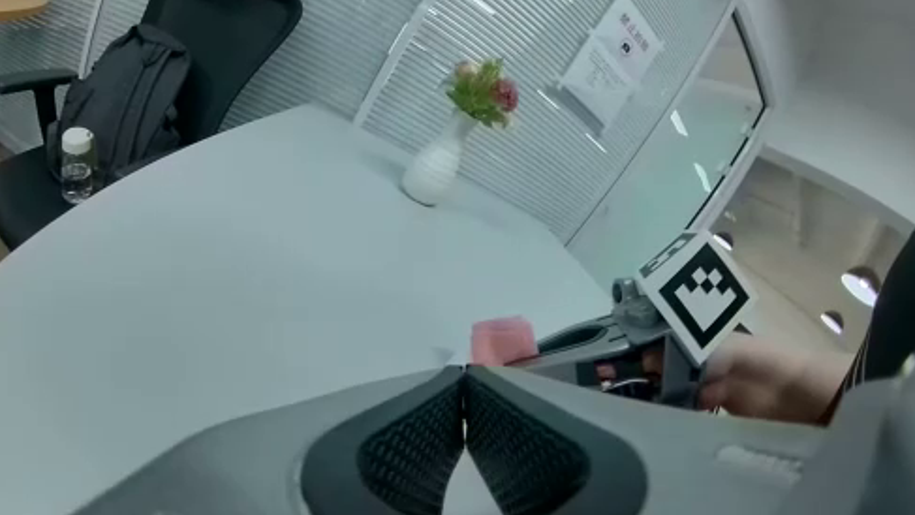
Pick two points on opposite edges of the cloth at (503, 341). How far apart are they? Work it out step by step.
Real size ≈ 5.5 cm
Edges: (470, 341), (536, 341)
Size in pixels = 536 − 470 = 66 px
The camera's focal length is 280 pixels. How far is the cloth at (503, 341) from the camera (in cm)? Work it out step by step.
Distance = focal length × real size / size in pixels = 280 × 5.5 / 66 = 23.3 cm
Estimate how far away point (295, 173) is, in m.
0.39
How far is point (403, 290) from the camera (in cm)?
31.6
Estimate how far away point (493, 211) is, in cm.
90.5
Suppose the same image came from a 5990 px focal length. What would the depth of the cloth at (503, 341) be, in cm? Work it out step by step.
Distance = focal length × real size / size in pixels = 5990 × 5.5 / 66 = 499.2 cm
